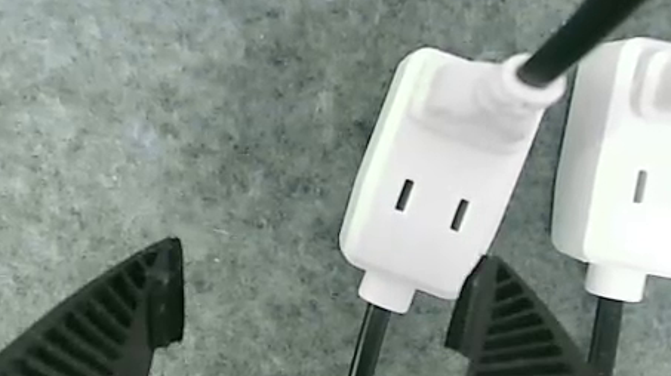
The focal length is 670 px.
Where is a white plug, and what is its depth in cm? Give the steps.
Position in the image: (625, 213)
Edge pixels: (625, 40), (625, 299)
Size in the image = 299 − 40 = 259 px
Physical size ≈ 5.7 cm
Depth = focal length × physical size / size in the image = 670 × 5.7 / 259 = 14.7 cm
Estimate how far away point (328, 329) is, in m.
0.162
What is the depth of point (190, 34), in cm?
15.9
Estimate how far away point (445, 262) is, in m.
0.142
